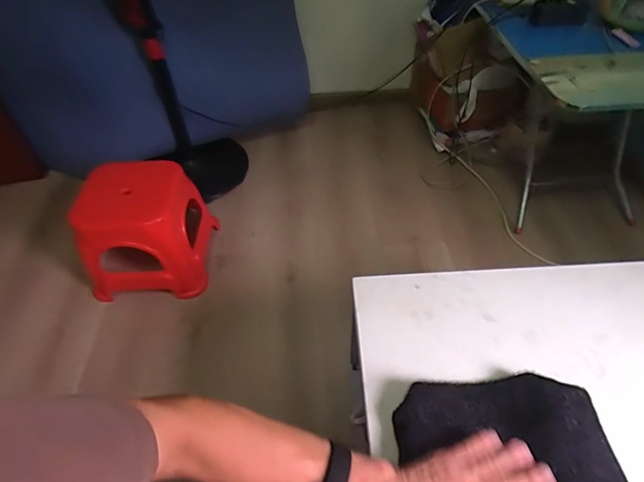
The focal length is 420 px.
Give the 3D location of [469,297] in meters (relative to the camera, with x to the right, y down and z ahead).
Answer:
(0.221, 0.084, 0.625)

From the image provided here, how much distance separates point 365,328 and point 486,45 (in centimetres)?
107.9

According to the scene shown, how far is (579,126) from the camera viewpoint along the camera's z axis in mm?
1243

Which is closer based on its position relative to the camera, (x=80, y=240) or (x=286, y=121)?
(x=80, y=240)

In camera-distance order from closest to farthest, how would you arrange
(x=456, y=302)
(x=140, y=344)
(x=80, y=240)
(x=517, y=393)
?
(x=517, y=393) → (x=456, y=302) → (x=80, y=240) → (x=140, y=344)

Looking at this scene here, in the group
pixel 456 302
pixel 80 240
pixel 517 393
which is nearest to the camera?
pixel 517 393

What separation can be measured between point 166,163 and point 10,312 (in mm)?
589

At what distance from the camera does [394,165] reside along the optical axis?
1.45 meters

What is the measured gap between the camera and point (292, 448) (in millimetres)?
383

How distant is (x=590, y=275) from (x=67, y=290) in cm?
118.7

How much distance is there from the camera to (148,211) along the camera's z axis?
3.434ft

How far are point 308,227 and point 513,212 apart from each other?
761 mm

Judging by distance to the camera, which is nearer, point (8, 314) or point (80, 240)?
point (80, 240)

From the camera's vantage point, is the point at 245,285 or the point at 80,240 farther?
the point at 245,285

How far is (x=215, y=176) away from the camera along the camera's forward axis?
1433 millimetres

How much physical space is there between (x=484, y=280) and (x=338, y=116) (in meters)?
1.00

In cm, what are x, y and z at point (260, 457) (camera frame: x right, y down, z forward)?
(-5.5, 19.1, 37.0)

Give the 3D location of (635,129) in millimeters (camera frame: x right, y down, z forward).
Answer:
(889, -317, 1187)

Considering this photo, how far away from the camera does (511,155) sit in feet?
4.71

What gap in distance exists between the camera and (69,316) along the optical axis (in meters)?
1.11

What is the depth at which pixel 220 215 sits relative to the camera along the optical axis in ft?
4.28

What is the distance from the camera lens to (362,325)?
0.61 meters

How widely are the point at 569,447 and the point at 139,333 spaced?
988mm
